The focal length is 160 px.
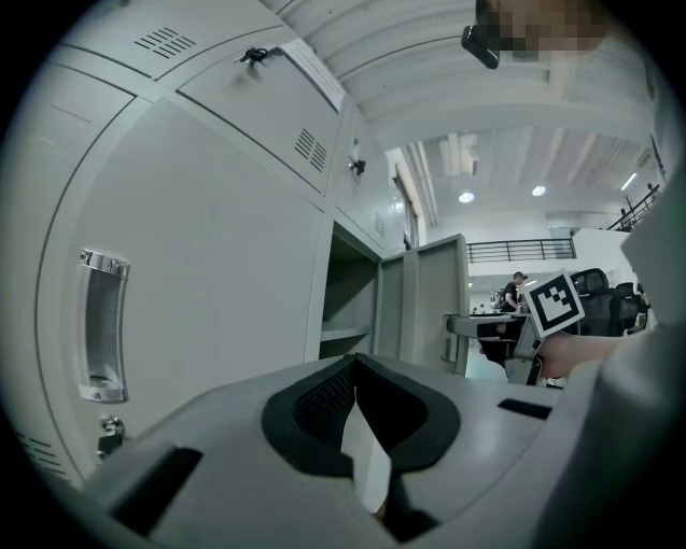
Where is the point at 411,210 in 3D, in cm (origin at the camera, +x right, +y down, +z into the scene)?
(230.9, -217.0, 501.7)

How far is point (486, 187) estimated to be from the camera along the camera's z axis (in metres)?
3.719

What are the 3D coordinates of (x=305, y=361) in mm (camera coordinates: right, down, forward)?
(-55, 126, 217)

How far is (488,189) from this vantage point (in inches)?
148.05

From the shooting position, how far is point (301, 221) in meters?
0.223

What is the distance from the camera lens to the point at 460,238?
0.278 metres

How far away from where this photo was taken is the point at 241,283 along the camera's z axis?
15.4cm

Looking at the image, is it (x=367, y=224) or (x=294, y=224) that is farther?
(x=367, y=224)

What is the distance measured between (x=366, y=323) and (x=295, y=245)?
39.0cm

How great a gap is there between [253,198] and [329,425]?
0.214 m

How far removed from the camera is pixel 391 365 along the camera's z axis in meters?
0.088

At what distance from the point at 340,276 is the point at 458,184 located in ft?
18.711

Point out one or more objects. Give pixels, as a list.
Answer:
- chrome handle [103, 337]
- open door [430, 305]

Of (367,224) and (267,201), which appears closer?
(267,201)

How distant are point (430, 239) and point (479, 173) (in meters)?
2.836

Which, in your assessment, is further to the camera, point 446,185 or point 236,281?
point 446,185

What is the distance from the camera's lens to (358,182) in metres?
0.373

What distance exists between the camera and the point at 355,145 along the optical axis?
371 mm
